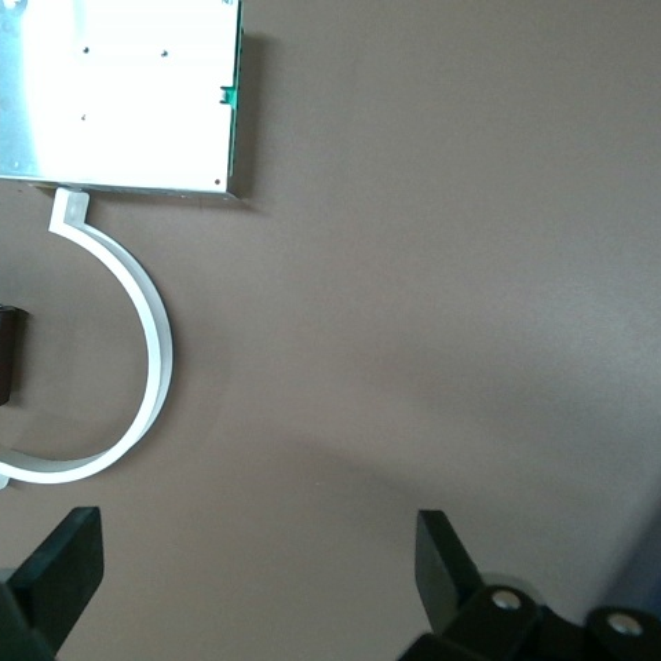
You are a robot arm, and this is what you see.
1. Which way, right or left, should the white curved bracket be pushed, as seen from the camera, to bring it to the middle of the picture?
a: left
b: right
b: right
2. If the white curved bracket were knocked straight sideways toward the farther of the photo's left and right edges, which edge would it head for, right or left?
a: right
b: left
a: right
